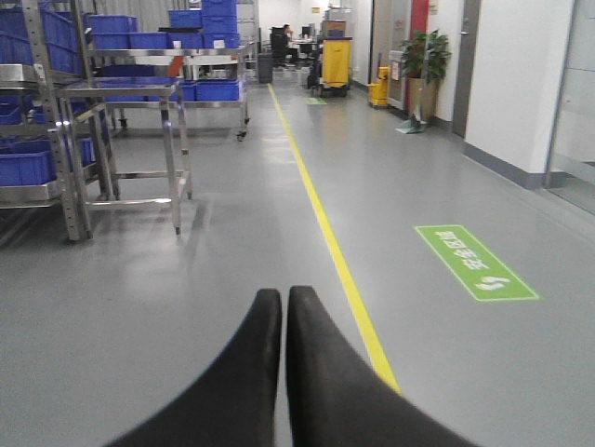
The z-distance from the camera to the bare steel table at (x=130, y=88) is 226.5 cm.
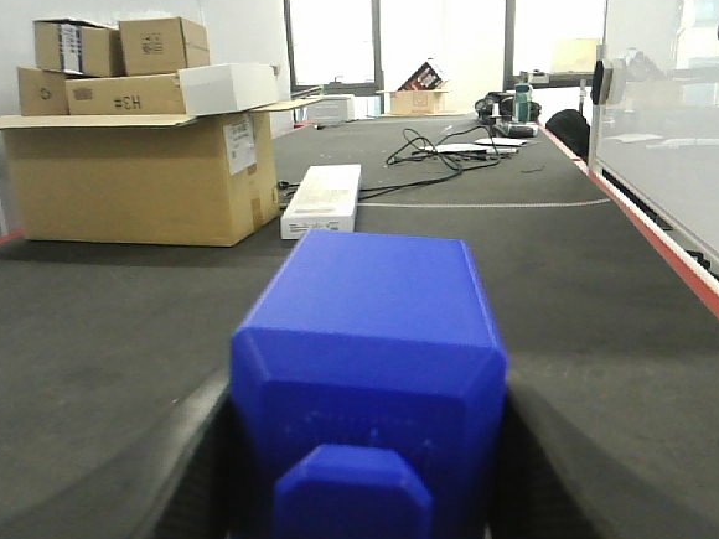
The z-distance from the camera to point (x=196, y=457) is 8.8 cm.
